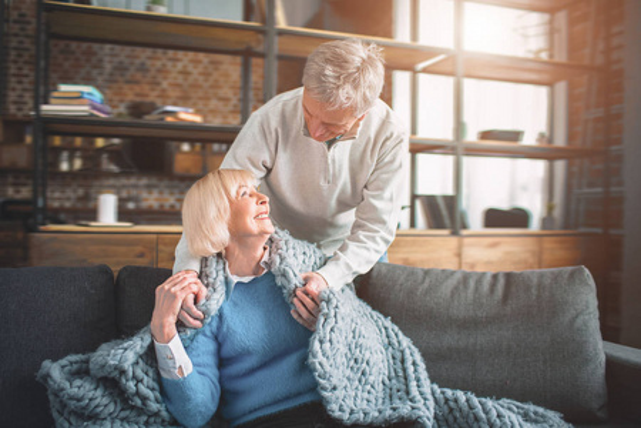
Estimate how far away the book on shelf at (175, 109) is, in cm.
269.9
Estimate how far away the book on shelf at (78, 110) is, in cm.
254.3
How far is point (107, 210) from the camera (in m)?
2.732
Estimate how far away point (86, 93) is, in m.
2.568
